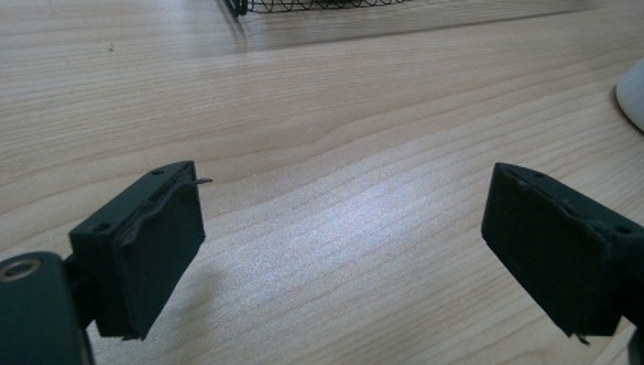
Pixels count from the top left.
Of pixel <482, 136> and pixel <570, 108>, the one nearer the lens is pixel <482, 136>.
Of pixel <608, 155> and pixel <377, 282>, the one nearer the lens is pixel <377, 282>.
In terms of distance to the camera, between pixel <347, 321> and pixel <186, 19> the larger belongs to pixel <186, 19>.
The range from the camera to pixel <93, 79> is 157 mm.
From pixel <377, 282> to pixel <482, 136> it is 114 mm.
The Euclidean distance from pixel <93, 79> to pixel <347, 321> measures 160 mm.
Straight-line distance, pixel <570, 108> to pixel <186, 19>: 257 mm.
